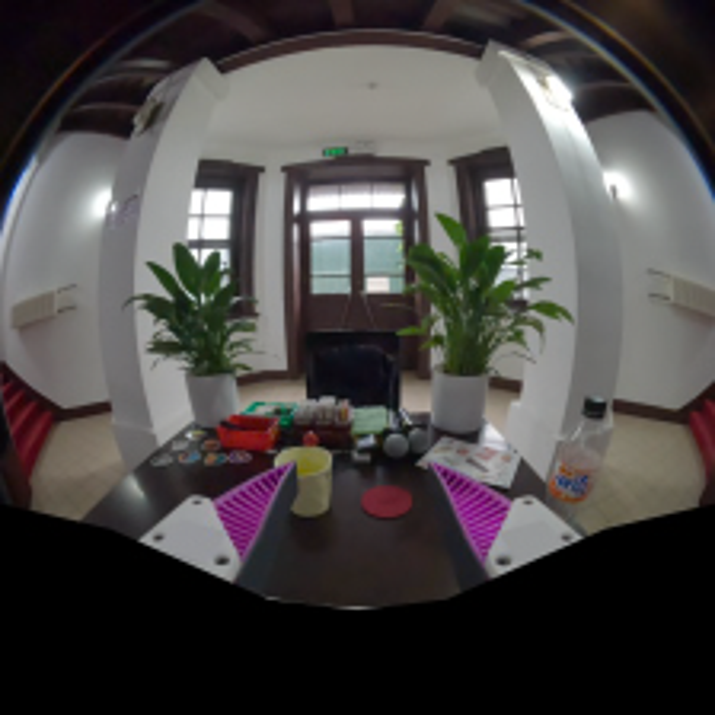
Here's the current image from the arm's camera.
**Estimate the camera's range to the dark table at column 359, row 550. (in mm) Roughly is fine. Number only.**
327

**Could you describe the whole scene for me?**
A dark, shiny table holds a cup, a bottle with an orange label and a cluster of small items, with a gripper's purple ribbed fingers reaching in from the front. Two leafy potted plants stand towards the far side, with a black chair between them. Behind them is a white-walled room with dark-framed windows and a double door with glass panes.

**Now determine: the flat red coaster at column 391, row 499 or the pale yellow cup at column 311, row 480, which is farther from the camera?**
flat red coaster

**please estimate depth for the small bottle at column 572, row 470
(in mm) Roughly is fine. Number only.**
213

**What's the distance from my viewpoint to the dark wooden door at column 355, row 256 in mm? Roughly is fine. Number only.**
3649

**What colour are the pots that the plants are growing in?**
White

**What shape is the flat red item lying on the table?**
It is round, like a flat disc.

